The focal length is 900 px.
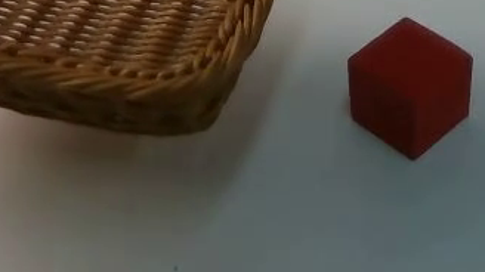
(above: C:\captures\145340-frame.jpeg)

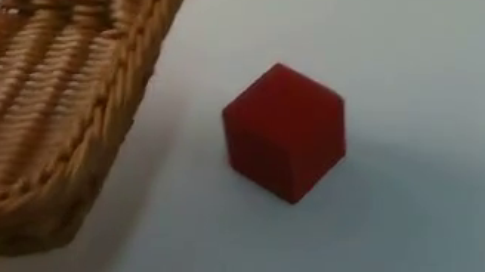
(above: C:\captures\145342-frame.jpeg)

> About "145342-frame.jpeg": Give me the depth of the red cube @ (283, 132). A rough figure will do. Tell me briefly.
19 in or so.
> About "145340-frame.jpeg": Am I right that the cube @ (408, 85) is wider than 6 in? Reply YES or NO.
NO
